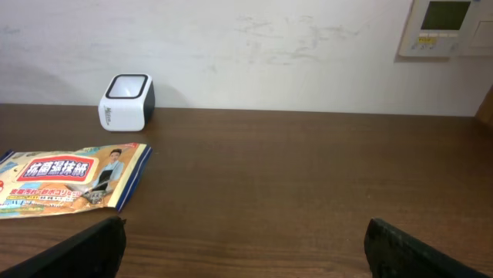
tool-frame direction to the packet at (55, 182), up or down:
Down
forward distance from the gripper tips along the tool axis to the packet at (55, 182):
19.9 centimetres
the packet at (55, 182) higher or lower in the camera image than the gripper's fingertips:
Higher
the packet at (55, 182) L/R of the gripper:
Left
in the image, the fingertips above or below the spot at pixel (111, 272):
Above
